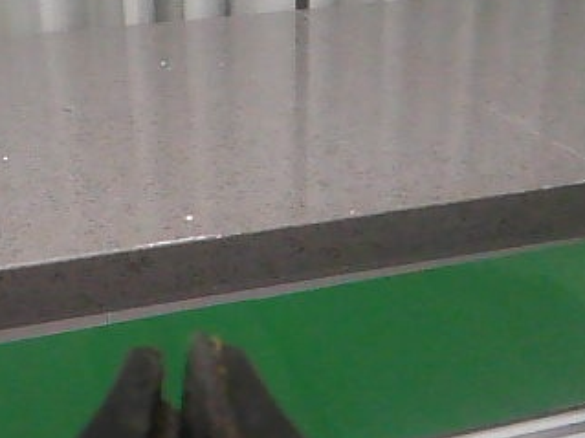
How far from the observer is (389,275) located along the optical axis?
57.4 cm

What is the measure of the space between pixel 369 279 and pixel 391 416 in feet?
0.61

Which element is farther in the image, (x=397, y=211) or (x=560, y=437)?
(x=397, y=211)

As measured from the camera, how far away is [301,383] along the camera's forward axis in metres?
0.47

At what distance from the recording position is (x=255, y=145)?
73.7 cm

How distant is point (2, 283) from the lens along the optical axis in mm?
537

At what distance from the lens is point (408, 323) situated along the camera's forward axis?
52.6cm

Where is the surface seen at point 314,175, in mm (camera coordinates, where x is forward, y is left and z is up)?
(677, -16, 33)

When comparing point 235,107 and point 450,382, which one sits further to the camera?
point 235,107

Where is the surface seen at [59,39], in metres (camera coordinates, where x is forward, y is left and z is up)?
(1.107, 0.293, 0.227)

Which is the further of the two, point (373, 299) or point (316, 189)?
point (316, 189)

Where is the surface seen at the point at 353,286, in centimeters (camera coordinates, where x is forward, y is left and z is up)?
(56.3, -3.7, -4.2)

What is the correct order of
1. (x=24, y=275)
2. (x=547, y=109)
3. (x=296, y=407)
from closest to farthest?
(x=296, y=407), (x=24, y=275), (x=547, y=109)

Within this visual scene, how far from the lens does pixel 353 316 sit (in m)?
0.53

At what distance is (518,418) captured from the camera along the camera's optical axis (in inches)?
17.86

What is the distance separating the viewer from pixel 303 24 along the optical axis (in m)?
1.17

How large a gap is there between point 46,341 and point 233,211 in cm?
16.7

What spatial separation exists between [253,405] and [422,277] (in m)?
0.48

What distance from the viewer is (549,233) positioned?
26.40 inches

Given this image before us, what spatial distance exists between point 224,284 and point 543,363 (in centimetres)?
20.4

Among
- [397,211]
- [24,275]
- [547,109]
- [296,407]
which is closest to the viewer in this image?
[296,407]

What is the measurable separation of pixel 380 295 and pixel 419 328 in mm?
40

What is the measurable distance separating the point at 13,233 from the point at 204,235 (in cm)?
12.7
